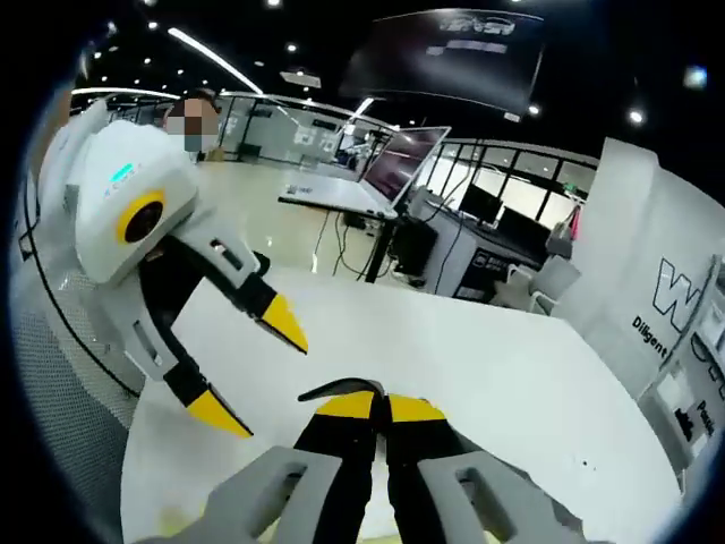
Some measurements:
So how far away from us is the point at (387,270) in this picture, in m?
around 2.383 meters
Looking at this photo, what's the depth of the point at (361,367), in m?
around 0.289 meters
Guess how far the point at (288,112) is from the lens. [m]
around 3.577 meters
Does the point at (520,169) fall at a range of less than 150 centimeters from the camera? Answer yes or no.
no
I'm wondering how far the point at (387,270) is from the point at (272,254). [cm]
around 113.2 centimeters
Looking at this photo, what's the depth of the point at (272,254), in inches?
around 80.0 inches
